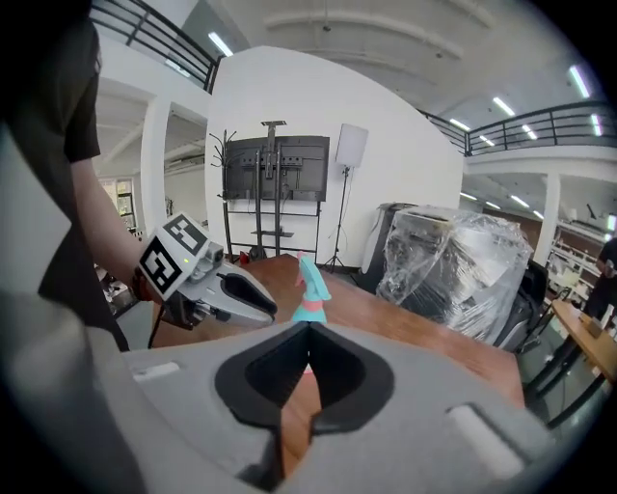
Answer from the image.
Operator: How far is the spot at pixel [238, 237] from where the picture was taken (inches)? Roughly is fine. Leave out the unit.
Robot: 73
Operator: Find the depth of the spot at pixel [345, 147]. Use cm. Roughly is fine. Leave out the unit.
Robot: 121
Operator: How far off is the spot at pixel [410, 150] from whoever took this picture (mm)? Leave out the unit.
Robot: 1373
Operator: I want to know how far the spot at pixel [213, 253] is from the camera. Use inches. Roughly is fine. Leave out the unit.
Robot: 7
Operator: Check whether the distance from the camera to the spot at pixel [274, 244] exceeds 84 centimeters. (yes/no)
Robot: yes
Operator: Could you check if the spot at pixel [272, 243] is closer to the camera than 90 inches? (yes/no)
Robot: yes
